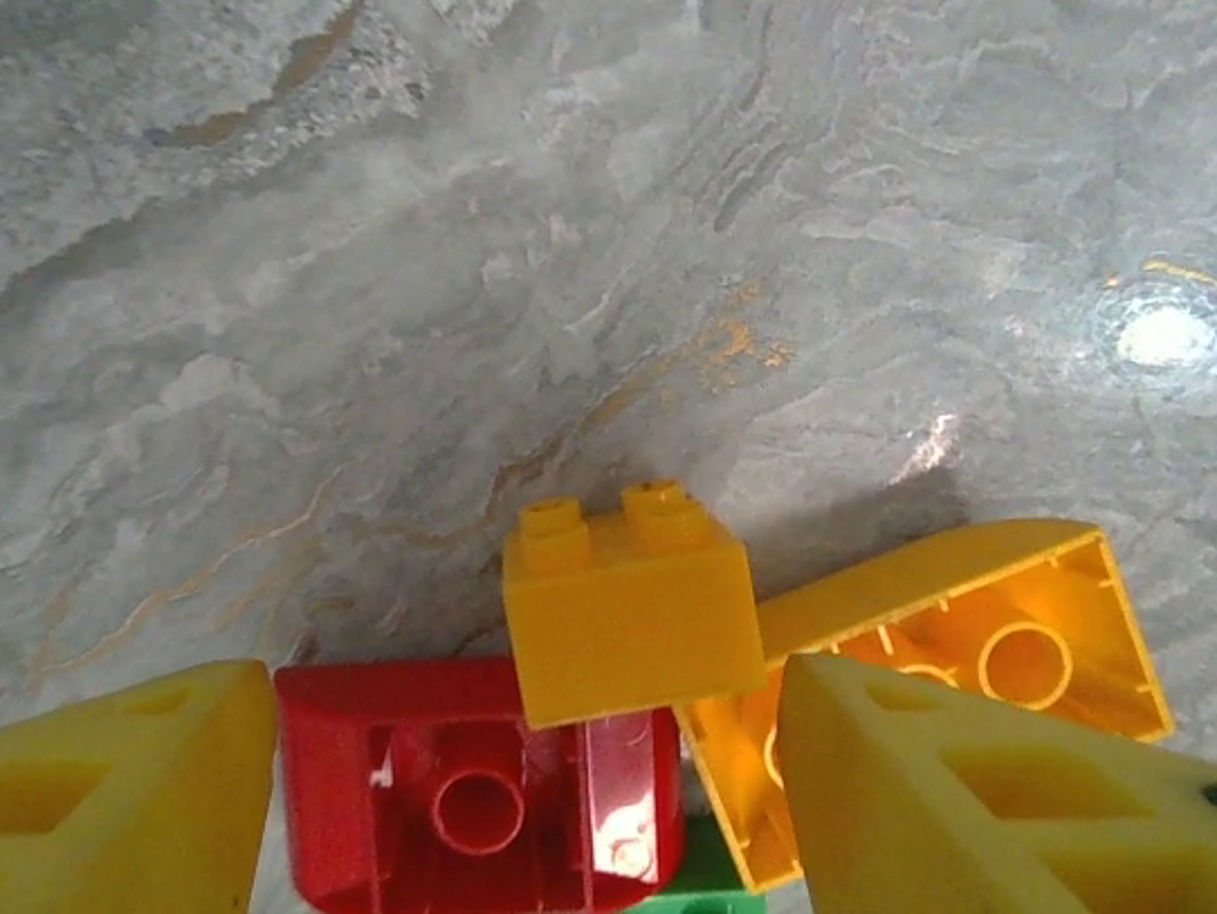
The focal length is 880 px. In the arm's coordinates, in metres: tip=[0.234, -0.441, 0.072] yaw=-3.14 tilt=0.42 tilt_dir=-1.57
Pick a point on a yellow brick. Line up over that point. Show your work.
Yellow brick: pixel (634, 623)
Spot straight below the gripper: (521, 644)
Gap right in the image ≈ 0.015 m
Gap up in the image ≈ 0.003 m
Image right, in the arm's axes = (cos(yaw), sin(yaw)) = (cos(-3.14), sin(-3.14)) = (-1.000, -0.002)
Image up, in the arm's axes = (-sin(yaw), cos(yaw)) = (0.002, -1.000)
Move = gap right × image right + gap up × image up = 0.015 × (-1.000, -0.002) + 0.003 × (0.002, -1.000) = (-0.015, -0.003) m
Goal = tip + move = (0.234, -0.441) + (-0.015, -0.003) = (0.219, -0.444) m
Distance to move = √((-0.015)² + (-0.003)²) = 0.015 m
Lined up already (within 0.02 m)? 0.015 < 0.02, so yes
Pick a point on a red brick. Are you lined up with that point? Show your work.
Red brick: pixel (454, 802)
Spot straight below the gripper: (521, 644)
Gap right in the image ≈ -0.009 m
Gap up in the image ≈ -0.028 m
Image right, in the arm's axes = (cos(yaw), sin(yaw)) = (cos(-3.14), sin(-3.14)) = (-1.000, -0.002)
Image up, in the arm's axes = (-sin(yaw), cos(yaw)) = (0.002, -1.000)
Move = gap right × image right + gap up × image up = -0.009 × (-1.000, -0.002) + (-0.028) × (0.002, -1.000) = (0.009, 0.028) m
Goal = tip + move = (0.234, -0.441) + (0.009, 0.028) = (0.243, -0.413) m
Distance to move = √(0.009² + 0.028²) = 0.029 m
Lined up (within 0.02 m)? 0.029 ≥ 0.02, so no
